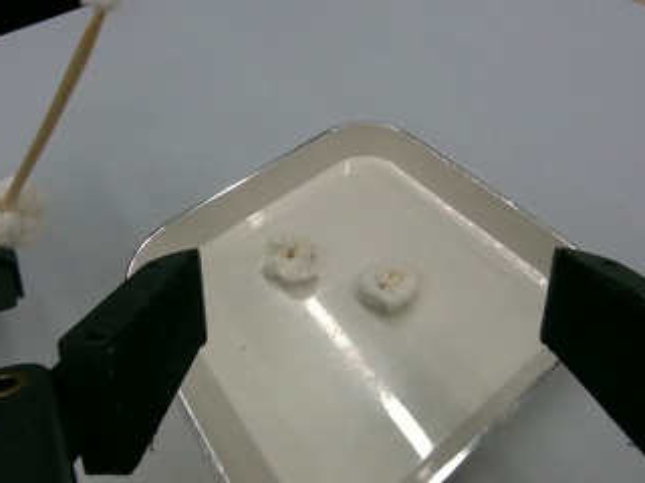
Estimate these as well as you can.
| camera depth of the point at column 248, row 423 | 6.2 inches. |
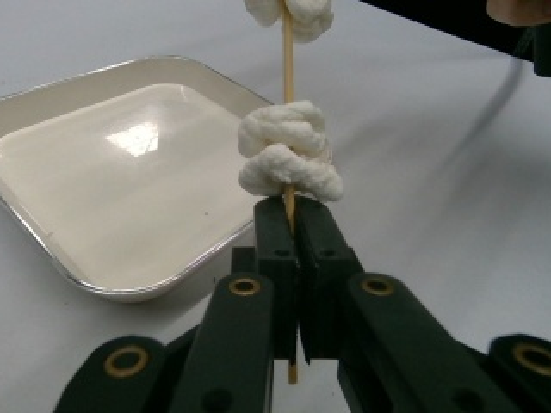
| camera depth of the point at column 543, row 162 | 10.6 inches. |
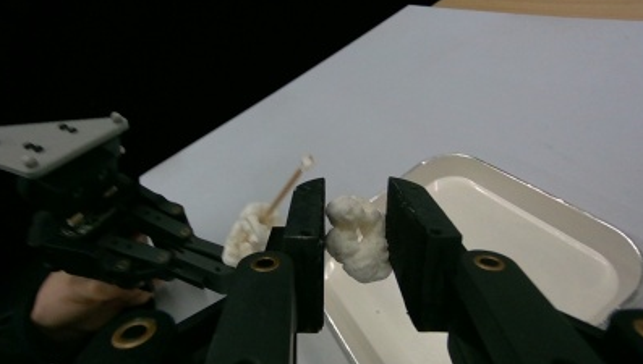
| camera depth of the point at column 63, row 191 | 7.7 inches. |
